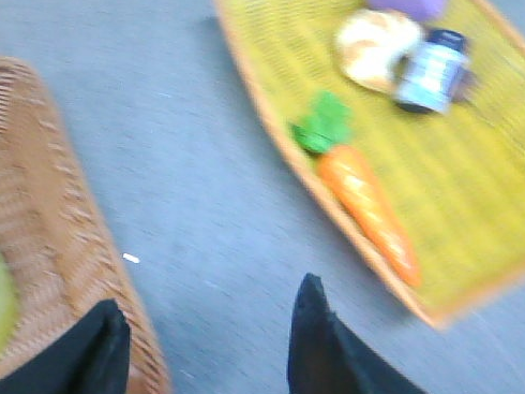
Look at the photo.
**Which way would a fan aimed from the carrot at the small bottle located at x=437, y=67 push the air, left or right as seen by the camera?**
right

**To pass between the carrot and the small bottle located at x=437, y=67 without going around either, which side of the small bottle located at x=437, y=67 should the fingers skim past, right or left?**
left

